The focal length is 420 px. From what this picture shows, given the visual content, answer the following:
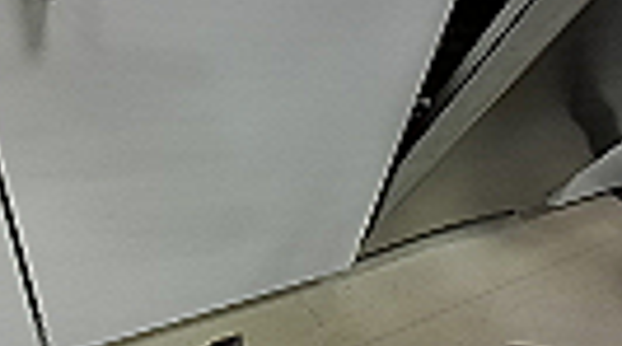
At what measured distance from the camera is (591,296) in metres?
0.99

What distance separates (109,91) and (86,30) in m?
0.05

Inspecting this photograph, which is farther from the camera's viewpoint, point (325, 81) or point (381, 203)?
point (381, 203)

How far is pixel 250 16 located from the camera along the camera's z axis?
0.37 m

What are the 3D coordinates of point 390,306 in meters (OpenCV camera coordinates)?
(0.157, 0.264, 0.844)

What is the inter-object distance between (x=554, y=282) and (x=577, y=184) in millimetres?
253

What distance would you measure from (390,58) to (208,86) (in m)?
0.21

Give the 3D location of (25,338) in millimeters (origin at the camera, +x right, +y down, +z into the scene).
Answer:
(-325, 189, 478)

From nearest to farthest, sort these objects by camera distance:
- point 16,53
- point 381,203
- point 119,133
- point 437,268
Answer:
point 16,53, point 119,133, point 381,203, point 437,268

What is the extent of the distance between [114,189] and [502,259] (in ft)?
3.02

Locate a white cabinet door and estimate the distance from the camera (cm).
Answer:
[203, 128], 42.2 cm

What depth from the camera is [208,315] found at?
2.397 feet

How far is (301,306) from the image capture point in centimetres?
79.6

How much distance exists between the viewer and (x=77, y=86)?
33.5 centimetres

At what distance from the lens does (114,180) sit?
40.6 centimetres

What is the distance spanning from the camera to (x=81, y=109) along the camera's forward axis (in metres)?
0.35

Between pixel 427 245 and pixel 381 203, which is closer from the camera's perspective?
pixel 381 203

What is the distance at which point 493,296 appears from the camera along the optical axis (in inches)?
36.48
